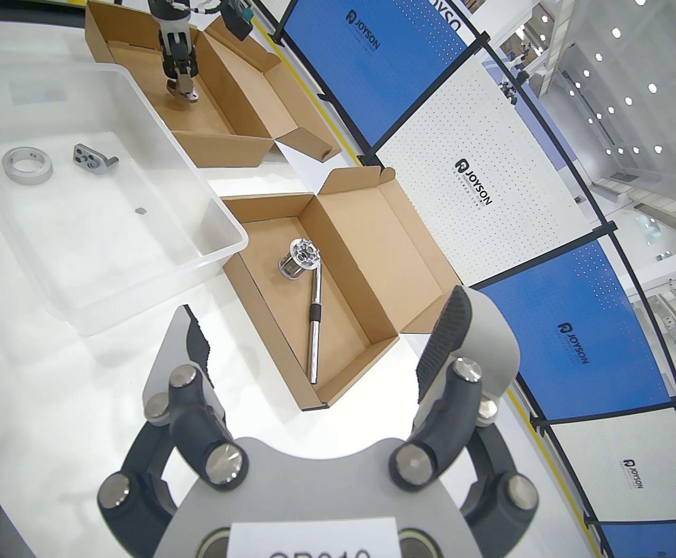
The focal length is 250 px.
distance from camera to the hub? Looks like 40.7 cm.
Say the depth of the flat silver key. I can't answer that: there isn't a flat silver key in the photo.
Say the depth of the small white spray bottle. I'd need a view that shows the small white spray bottle, and this one doesn't.
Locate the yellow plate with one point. I don't see the yellow plate anywhere in the frame.
